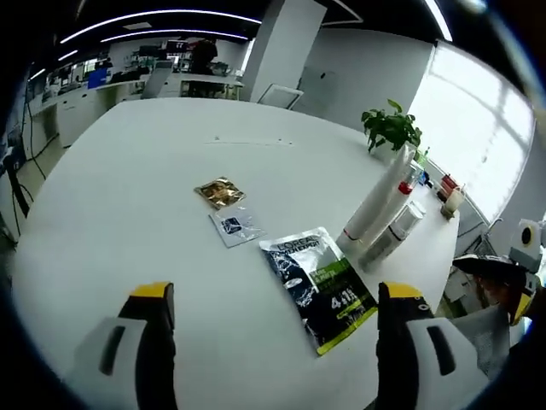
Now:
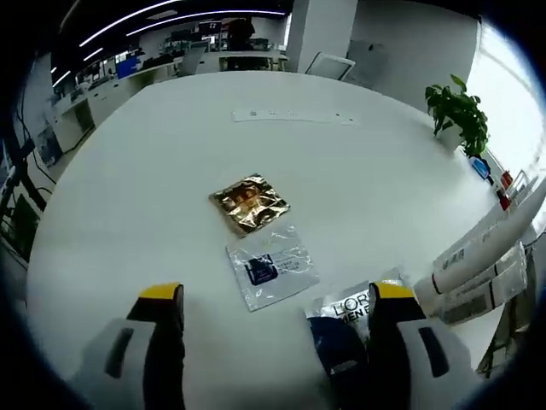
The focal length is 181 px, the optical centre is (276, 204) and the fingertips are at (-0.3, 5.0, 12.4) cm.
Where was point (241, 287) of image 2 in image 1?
[221, 234]
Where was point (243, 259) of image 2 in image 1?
[221, 220]
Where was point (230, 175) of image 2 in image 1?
[205, 176]
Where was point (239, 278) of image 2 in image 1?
[219, 229]
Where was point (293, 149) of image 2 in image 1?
[247, 163]
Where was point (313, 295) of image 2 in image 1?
[264, 240]
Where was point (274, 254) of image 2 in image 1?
[237, 218]
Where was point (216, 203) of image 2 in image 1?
[199, 192]
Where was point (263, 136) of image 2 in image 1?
[225, 154]
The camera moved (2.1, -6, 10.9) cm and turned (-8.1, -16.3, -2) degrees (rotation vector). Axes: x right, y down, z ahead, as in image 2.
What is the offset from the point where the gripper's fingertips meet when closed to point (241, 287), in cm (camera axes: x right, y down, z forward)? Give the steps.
In image 1: (221, 234)
Lens distortion: small
Without the rotation = (221, 234) rotated by (8.1, 16.3, 2) degrees = (274, 206)
Parallax in y = 206 - 287 = -81 px
Pixels from centre = 206 - 204 = 2 px
Depth = (focal length * move down - pixels from centre * move ahead) / parallax = (181 * (-6) - 2 * 10.9) / (-81) = (-1086 - 21.8) / (-81) = -1107.8 / (-81) = 13.7 cm
Right of the camera: about -2.9 cm
Down from the camera: about 6.9 cm
From the fingertips = (right, down, depth) - fingertips = (-2.9, 6.9, 13.7) - (-0.3, 5.0, 12.4) = (-2.6, 1.9, 1.3) cm
Between the fingers? no
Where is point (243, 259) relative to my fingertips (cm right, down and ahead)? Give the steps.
In image 1: (221, 220)
Lens distortion: small
Without the rotation = (221, 220) rotated by (8.1, 16.3, 2) degrees = (274, 193)
Parallax in y = 193 - 259 = -66 px
Pixels from centre = 193 - 204 = -11 px
Depth = (focal length * move down - pixels from centre * move ahead) / parallax = (181 * (-6) - (-11) * 10.9) / (-66) = (-1086 - (-119.9)) / (-66) = -966.1 / (-66) = 14.6 cm
Right of the camera: about -2.8 cm
Down from the camera: about 4.7 cm
From the fingertips = (right, down, depth) - fingertips = (-2.8, 4.7, 14.6) - (-0.3, 5.0, 12.4) = (-2.5, -0.3, 2.2) cm
Between the fingers? no
